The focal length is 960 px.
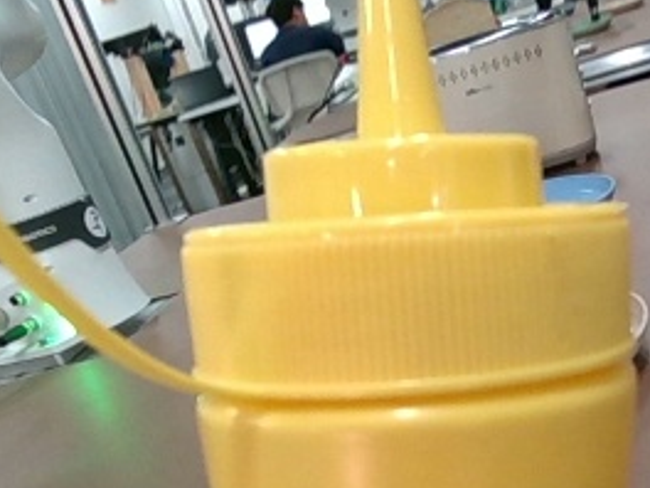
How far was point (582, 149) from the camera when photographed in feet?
3.812

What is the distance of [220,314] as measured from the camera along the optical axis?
9.2 centimetres

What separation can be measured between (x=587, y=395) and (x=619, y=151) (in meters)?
1.137

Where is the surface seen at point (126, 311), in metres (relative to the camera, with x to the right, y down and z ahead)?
(-0.220, 0.080, 1.144)

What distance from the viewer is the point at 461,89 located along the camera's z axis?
1154 millimetres

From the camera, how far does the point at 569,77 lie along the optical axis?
1.133 meters

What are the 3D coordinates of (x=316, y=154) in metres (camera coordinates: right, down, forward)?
(0.000, -0.009, 0.097)

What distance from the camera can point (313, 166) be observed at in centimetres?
9.7

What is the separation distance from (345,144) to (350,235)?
0.042 feet

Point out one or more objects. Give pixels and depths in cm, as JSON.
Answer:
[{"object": "upright yellow squeeze bottle", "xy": [419, 454], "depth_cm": 8.6}]

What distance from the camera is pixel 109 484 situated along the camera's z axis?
0.699 m

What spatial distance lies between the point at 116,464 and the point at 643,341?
394mm

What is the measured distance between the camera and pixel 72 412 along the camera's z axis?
90.4cm

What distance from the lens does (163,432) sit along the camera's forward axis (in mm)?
763
